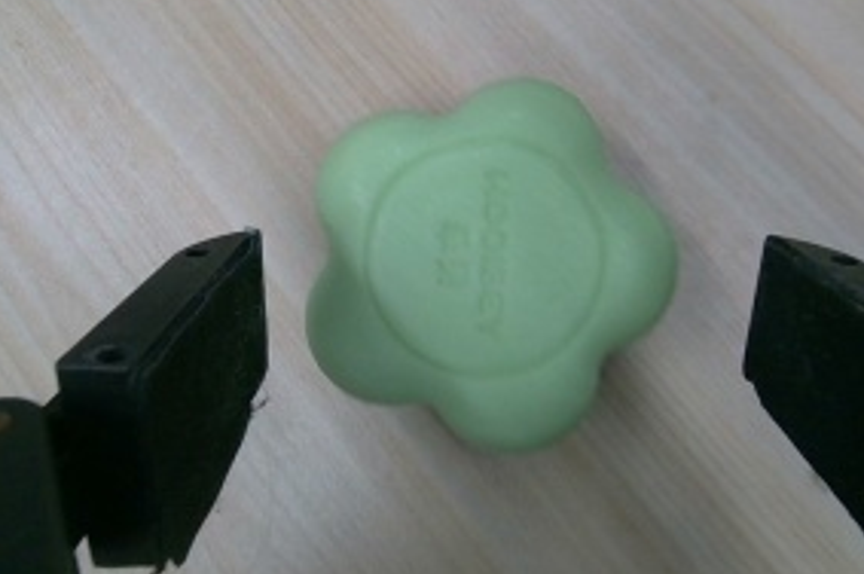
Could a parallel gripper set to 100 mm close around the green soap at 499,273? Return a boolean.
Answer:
True
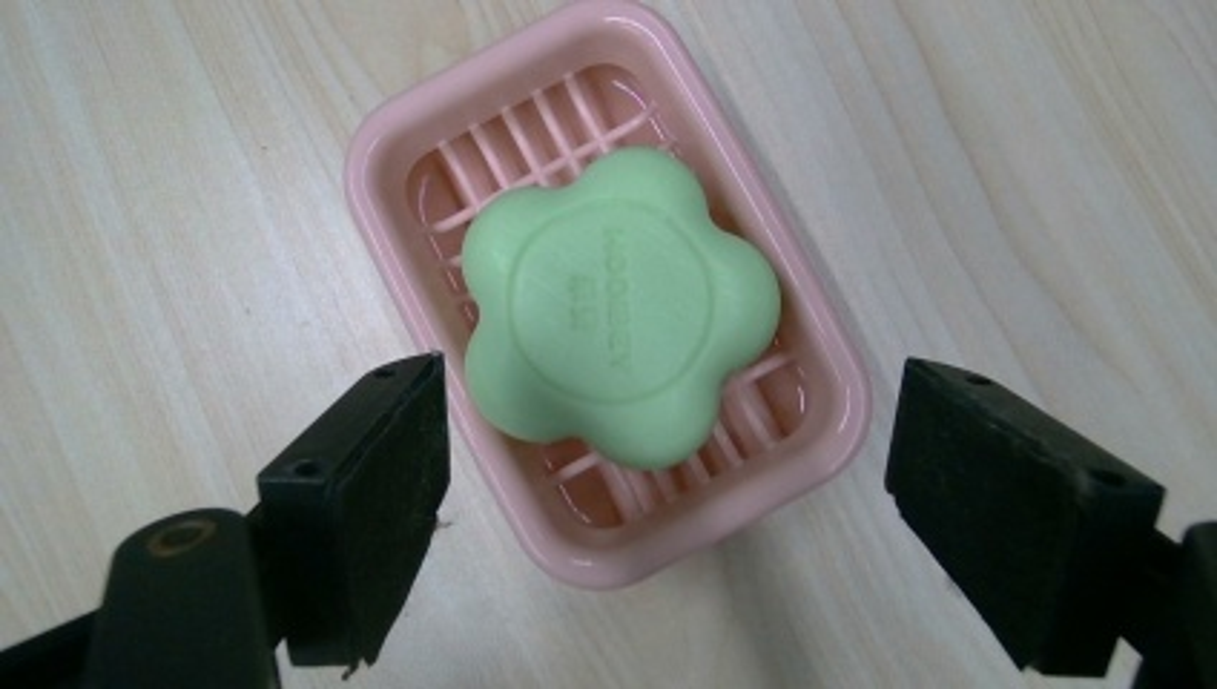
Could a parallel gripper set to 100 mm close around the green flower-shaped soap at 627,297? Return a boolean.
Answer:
True
